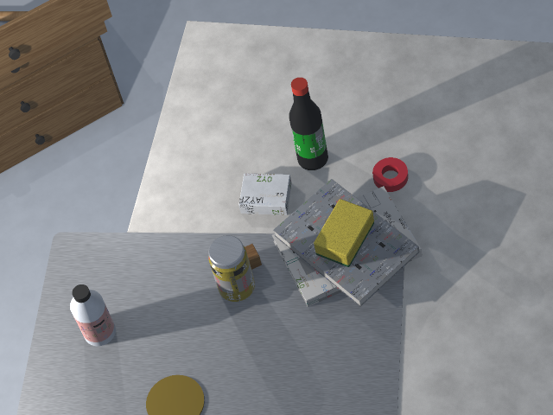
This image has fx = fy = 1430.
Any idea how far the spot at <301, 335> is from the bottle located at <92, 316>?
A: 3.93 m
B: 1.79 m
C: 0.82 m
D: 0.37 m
D
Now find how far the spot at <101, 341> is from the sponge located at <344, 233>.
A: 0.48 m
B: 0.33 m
A
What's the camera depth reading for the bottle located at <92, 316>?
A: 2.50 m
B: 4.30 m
A
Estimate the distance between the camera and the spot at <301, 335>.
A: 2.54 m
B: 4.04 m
A
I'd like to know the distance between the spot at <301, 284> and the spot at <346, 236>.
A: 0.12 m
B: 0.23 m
A
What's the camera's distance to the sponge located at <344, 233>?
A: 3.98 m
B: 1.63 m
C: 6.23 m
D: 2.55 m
D
